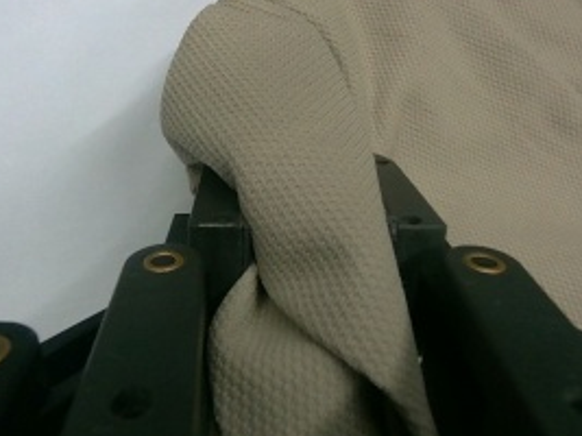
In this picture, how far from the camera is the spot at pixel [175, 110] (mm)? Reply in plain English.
The spot at pixel [175, 110] lies at roughly 92 mm from the camera.
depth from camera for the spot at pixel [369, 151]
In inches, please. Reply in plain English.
Seen from the camera, the spot at pixel [369, 151] lies at a depth of 3.7 in.
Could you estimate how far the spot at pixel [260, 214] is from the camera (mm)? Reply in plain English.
The camera sees the spot at pixel [260, 214] at a depth of 83 mm.
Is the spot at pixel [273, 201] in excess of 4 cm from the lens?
yes
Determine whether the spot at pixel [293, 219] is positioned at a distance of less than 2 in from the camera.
no
